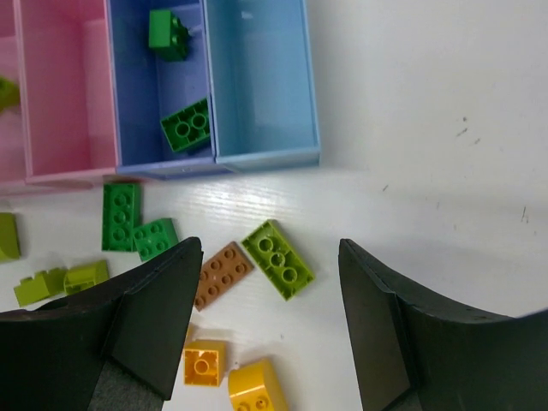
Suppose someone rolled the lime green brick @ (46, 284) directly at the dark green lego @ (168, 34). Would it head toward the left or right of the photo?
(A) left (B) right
B
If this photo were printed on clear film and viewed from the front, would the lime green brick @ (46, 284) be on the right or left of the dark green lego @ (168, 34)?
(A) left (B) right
A
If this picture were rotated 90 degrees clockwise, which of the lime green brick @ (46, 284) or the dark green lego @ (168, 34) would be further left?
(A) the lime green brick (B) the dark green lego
A
